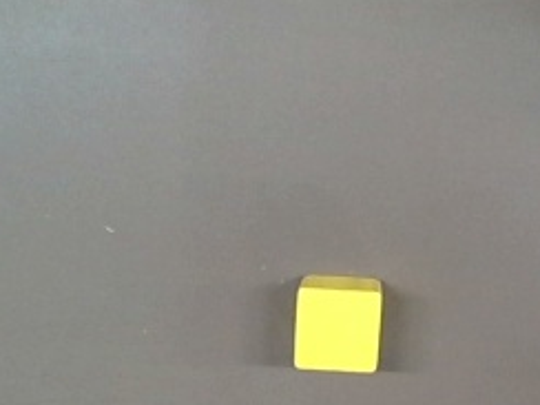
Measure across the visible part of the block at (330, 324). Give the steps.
Real size ≈ 5.3 cm
Endpoints: (293, 324), (383, 324)
Size in pixels = 383 - 293 = 90 px
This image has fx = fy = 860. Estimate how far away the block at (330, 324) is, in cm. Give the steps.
Distance = focal length · real size / size in pixels = 860 · 5.3 / 90 = 50.6 cm
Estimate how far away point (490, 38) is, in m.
0.520
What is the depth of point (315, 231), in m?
0.543
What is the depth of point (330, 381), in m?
0.559
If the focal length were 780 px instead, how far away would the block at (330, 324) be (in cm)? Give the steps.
Distance = focal length · real size / size in pixels = 780 · 5.3 / 90 = 45.9 cm
